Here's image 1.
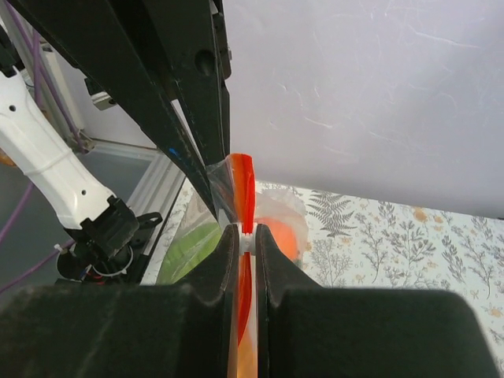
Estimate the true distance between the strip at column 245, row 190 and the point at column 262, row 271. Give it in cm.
6.0 centimeters

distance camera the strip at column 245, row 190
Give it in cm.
14.3 centimeters

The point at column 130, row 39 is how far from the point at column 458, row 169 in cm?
70.7 centimeters

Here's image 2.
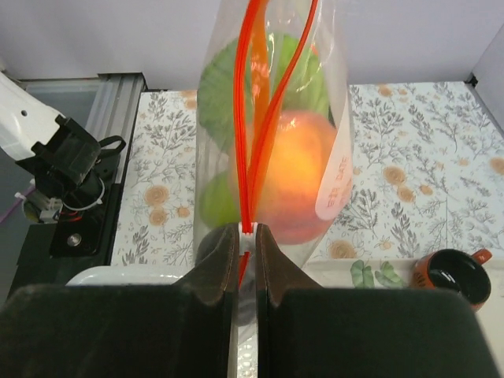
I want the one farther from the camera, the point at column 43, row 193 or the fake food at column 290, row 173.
The point at column 43, row 193

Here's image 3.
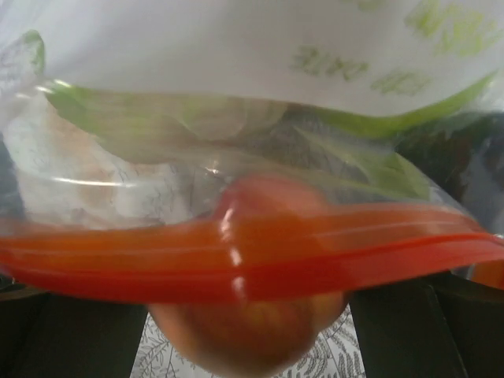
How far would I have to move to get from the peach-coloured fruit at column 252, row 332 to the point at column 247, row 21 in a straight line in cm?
14.9 centimeters

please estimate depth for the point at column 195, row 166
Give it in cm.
17.9 centimeters

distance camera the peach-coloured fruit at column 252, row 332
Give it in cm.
9.7 centimeters

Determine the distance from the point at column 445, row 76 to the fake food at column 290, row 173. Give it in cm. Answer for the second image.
74.7 centimeters

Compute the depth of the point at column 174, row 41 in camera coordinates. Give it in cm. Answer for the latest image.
17.3 centimeters

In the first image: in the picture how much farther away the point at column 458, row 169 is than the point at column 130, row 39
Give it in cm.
53.1 centimeters

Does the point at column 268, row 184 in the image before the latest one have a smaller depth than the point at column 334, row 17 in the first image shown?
Yes

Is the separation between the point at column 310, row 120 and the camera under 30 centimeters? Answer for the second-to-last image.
Yes

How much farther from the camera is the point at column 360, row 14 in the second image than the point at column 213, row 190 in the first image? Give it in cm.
42.8 centimeters

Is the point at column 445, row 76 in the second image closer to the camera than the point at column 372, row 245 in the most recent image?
No

